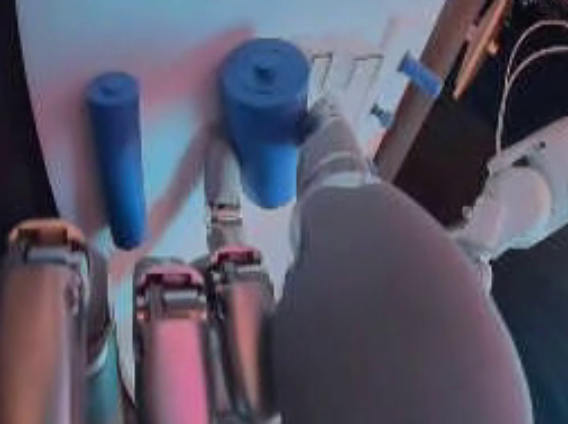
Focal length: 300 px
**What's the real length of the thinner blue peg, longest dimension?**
roughly 4.8 cm

